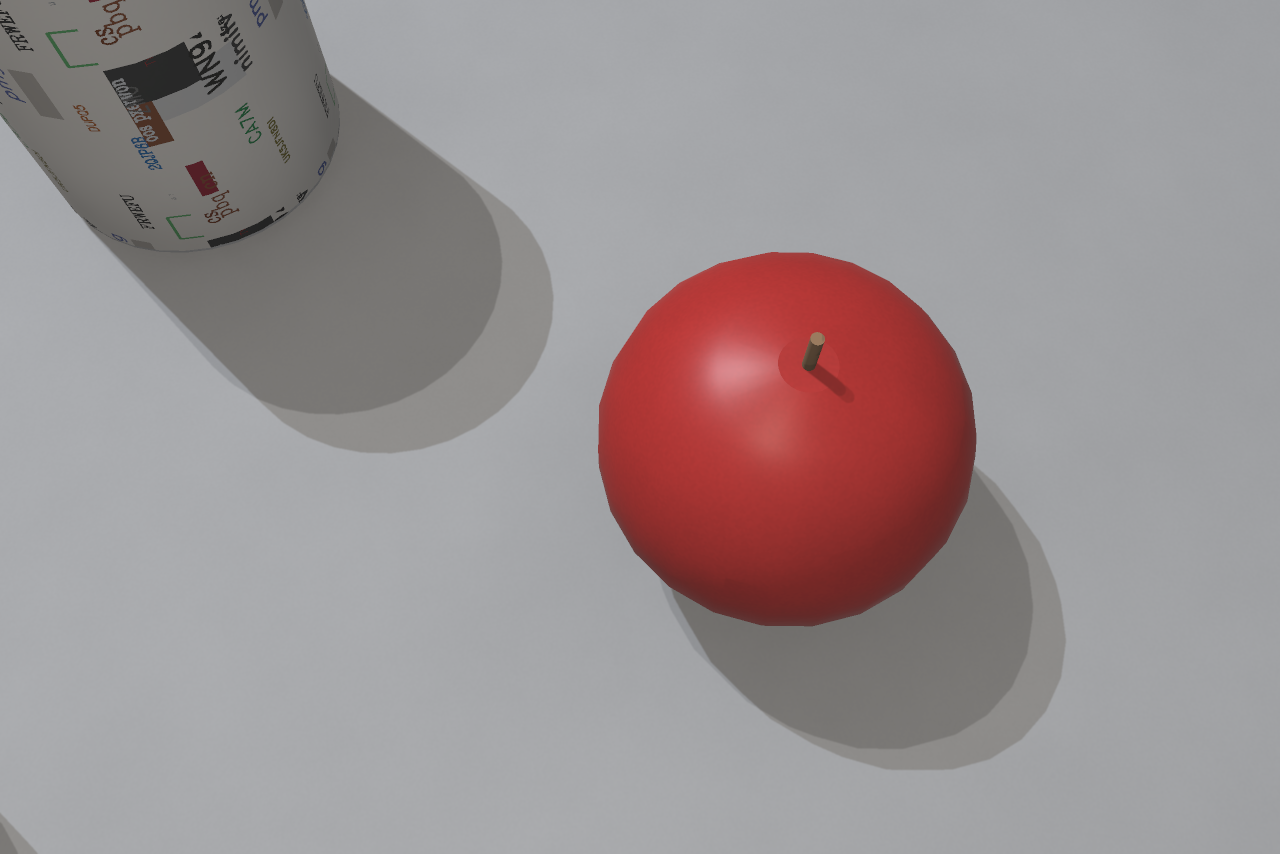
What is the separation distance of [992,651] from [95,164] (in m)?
0.226

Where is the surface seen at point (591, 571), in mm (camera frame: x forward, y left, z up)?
(266, 11, -33)

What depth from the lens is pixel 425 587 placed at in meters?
0.264

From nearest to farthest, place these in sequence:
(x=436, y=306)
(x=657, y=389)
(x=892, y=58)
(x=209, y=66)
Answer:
(x=657, y=389) → (x=209, y=66) → (x=436, y=306) → (x=892, y=58)

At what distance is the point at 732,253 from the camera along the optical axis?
0.298 metres

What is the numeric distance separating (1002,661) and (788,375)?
0.318ft

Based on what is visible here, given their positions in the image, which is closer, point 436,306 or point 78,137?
point 78,137

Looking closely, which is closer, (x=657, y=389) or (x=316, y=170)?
(x=657, y=389)

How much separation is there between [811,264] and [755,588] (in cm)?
6.3

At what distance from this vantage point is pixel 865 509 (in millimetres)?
207

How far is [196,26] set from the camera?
233mm

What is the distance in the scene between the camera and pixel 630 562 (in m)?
0.267

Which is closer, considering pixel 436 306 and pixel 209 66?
pixel 209 66

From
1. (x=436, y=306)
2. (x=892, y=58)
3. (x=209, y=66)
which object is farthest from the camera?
(x=892, y=58)

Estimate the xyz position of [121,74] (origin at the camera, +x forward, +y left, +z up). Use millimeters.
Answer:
(232, 103, 70)

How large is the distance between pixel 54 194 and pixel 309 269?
7.1 centimetres

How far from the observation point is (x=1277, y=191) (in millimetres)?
308

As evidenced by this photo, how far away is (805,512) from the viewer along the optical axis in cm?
20.5

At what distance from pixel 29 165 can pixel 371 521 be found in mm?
137

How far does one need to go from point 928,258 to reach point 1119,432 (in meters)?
0.063

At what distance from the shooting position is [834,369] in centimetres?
20.8

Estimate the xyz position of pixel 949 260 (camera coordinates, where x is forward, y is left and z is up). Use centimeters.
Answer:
(29.9, -7.9, 4.3)

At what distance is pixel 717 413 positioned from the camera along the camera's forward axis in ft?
0.682
